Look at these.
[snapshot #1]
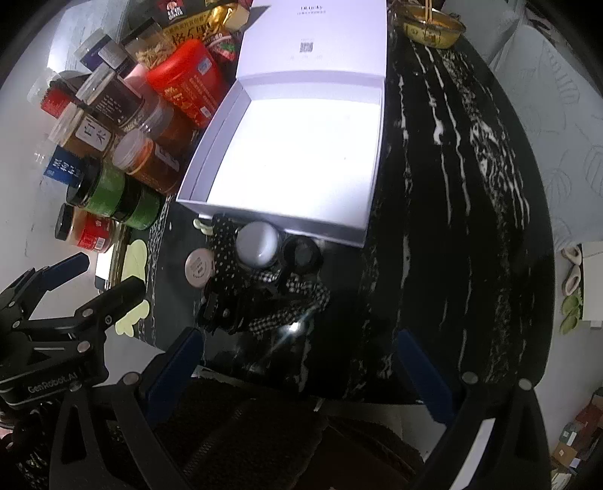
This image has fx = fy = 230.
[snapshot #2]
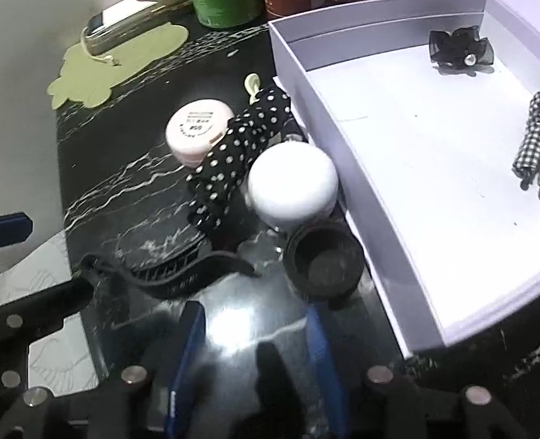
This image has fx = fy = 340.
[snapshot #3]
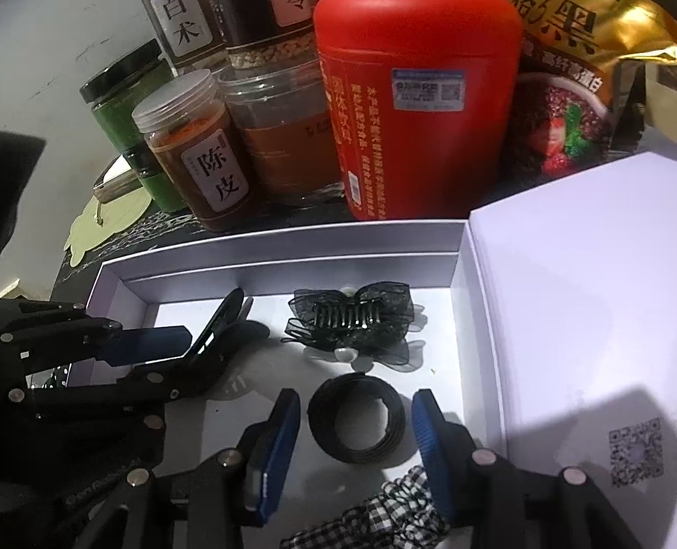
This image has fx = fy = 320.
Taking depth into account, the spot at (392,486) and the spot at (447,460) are 5.9 cm apart.
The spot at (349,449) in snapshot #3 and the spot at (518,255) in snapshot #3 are 11.7 cm apart.
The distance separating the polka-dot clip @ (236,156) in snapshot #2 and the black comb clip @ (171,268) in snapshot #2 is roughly 7.4 cm.
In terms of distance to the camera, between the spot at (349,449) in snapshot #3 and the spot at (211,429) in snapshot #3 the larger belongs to the spot at (211,429) in snapshot #3.
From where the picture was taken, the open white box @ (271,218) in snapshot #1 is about 24.2 cm away.
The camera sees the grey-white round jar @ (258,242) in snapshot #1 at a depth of 24.7 cm.
